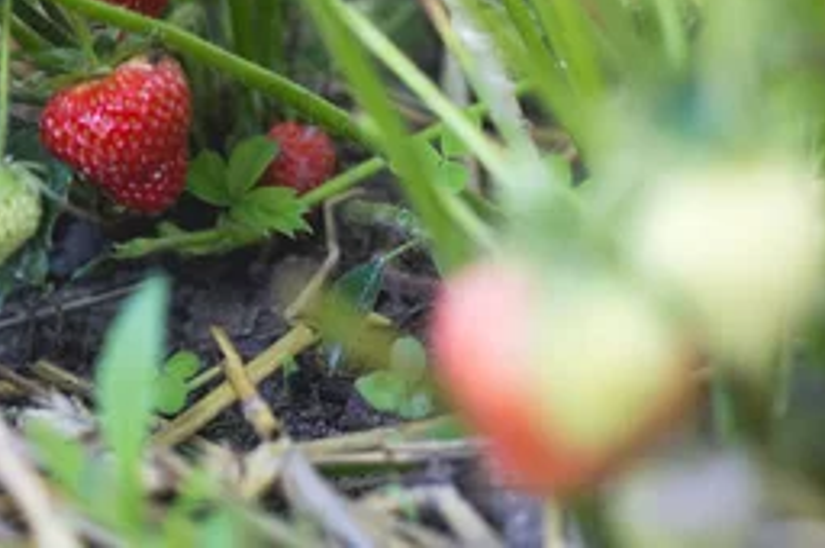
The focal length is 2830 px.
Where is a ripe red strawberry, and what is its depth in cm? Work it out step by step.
Location: (559, 372)
Endpoints: (433, 317), (675, 420)
Apparent span = √((675 − 433)² + (420 − 317)²) = 263 px
True span ≈ 3.3 cm
Distance from the camera = focal length × true span ÷ apparent span = 2830 × 3.3 ÷ 263 = 35.5 cm
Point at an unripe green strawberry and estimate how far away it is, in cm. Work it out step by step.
Location: (739, 253)
Endpoints: (691, 169), (784, 340)
Apparent span = √((784 − 691)² + (340 − 169)²) = 195 px
True span ≈ 2.4 cm
Distance from the camera = focal length × true span ÷ apparent span = 2830 × 2.4 ÷ 195 = 34.8 cm
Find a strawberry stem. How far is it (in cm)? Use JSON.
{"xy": [4, 72], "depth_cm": 49.9}
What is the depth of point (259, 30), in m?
0.603
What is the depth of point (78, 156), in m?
0.523
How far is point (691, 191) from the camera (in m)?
0.348
